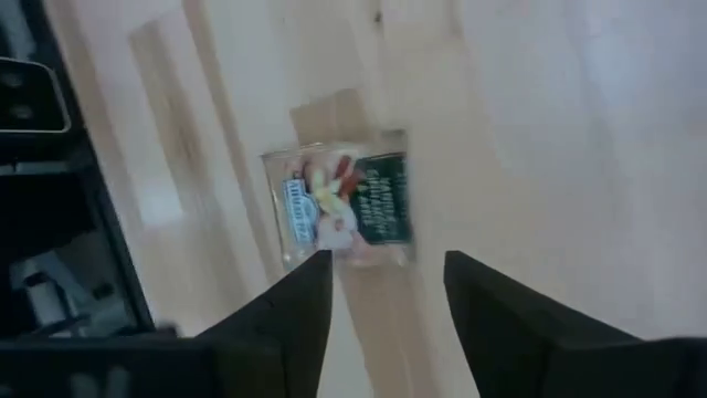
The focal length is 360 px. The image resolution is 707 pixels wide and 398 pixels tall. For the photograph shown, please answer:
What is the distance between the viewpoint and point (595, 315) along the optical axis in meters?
0.155

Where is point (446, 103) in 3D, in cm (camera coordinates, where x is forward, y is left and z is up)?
(16.0, -4.1, 4.4)

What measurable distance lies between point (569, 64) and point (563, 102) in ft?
0.049

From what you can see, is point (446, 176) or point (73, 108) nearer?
point (446, 176)

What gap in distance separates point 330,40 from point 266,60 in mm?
36

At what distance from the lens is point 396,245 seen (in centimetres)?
17.6

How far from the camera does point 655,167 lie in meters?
0.141

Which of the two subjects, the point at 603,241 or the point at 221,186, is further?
the point at 221,186

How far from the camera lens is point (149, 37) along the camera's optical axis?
201mm

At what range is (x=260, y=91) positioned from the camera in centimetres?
18.6

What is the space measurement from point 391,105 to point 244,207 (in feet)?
0.319

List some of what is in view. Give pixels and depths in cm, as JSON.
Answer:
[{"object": "green-and-white tea sachet", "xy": [344, 201], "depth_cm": 17.8}]

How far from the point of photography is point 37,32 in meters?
0.219

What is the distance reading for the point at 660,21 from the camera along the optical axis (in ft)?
0.438

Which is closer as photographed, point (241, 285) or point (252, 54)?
point (252, 54)

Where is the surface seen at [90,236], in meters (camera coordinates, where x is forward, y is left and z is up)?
(0.237, 0.177, -0.023)

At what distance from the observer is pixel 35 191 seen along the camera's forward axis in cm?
22.3

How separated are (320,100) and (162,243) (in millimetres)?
135
